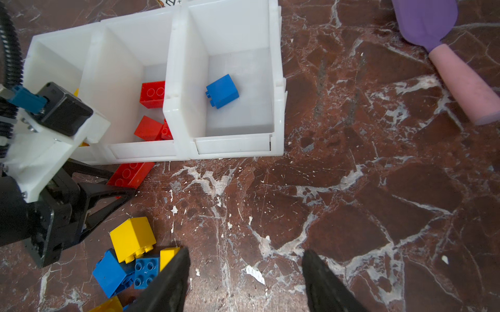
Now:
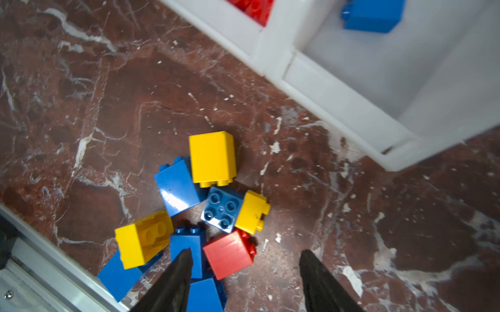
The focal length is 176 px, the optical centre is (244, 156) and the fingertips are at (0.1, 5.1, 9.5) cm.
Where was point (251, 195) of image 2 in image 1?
[164, 251]
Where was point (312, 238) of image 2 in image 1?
[218, 259]
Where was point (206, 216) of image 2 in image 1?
[136, 283]
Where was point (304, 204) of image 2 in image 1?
[204, 238]
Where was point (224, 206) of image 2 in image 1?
[146, 268]
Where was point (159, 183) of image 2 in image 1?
[96, 276]
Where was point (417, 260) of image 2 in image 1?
[284, 235]
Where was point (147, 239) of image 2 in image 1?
out of view
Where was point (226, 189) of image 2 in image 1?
[146, 256]
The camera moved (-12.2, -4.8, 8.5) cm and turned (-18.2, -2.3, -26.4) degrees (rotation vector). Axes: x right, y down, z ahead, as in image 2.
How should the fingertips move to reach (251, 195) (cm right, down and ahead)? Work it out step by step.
In image 1: (164, 251)
Lens distortion: small
Without the rotation = (164, 251) rotated by (18.2, 2.3, 26.4) degrees = (159, 150)
Disparity in x = 159 - 251 = -92 px
Pixels from centre = 159 - 244 = -85 px
Depth = (focal length × move right - pixels from centre × move ahead) / disparity = (176 × (-12.2) - (-85) × 8.5) / (-92) = (-2147.2 - (-722.5)) / (-92) = -1424.7 / (-92) = 15.5 cm
Right of the camera ≈ 0.7 cm
Down from the camera ≈ 3.2 cm
Offset = (right, down, depth) - fingertips = (0.7, 3.2, 15.5) - (0.1, 5.1, 9.5) = (0.6, -1.9, 6.0) cm
If I closed now, would that point be between the fingertips? no
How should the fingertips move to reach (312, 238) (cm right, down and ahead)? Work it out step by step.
In image 1: (218, 259)
Lens distortion: small
Without the rotation = (218, 259) rotated by (18.2, 2.3, 26.4) degrees = (201, 178)
Disparity in x = 201 - 312 = -111 px
Pixels from centre = 201 - 244 = -43 px
Depth = (focal length × move right - pixels from centre × move ahead) / disparity = (176 × (-12.2) - (-43) × 8.5) / (-111) = (-2147.2 - (-365.5)) / (-111) = -1781.7 / (-111) = 16.1 cm
Right of the camera ≈ 6.2 cm
Down from the camera ≈ 7.0 cm
Offset = (right, down, depth) - fingertips = (6.2, 7.0, 16.1) - (0.1, 5.1, 9.5) = (6.1, 1.9, 6.6) cm
If I closed now, would that point be between the fingertips? no
